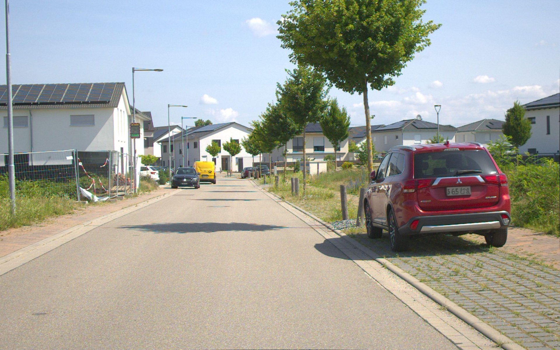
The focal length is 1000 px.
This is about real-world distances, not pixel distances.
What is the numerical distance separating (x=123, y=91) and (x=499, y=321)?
63148 mm

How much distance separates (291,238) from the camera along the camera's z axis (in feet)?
63.4

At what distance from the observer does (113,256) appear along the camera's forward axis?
15.7m

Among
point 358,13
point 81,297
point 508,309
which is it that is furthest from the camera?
point 358,13

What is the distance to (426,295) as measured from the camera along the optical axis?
11.2 metres

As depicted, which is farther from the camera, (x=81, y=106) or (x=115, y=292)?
(x=81, y=106)

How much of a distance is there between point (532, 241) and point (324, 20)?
6.98 meters

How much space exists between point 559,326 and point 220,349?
9.85 ft

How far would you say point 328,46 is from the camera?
21497 millimetres

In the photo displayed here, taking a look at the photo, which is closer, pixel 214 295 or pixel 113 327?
pixel 113 327

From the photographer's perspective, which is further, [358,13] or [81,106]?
[81,106]

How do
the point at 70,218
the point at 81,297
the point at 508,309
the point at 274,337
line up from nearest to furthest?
the point at 274,337 < the point at 508,309 < the point at 81,297 < the point at 70,218

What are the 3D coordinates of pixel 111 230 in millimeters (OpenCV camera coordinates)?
(-3508, 1240, 21080)

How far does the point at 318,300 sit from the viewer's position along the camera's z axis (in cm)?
1065

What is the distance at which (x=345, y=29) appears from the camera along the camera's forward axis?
20.2m

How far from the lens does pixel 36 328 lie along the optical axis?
8.98 m

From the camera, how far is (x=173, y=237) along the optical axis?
63.6 ft

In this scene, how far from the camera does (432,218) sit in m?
14.8

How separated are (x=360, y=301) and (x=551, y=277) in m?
2.68

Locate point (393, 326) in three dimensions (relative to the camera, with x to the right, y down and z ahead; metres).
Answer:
(1.04, 1.40, 9.05)

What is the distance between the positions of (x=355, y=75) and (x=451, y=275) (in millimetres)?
9916

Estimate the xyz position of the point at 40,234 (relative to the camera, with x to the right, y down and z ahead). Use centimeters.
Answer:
(-460, 122, 1938)

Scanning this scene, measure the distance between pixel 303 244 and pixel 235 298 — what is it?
696 centimetres
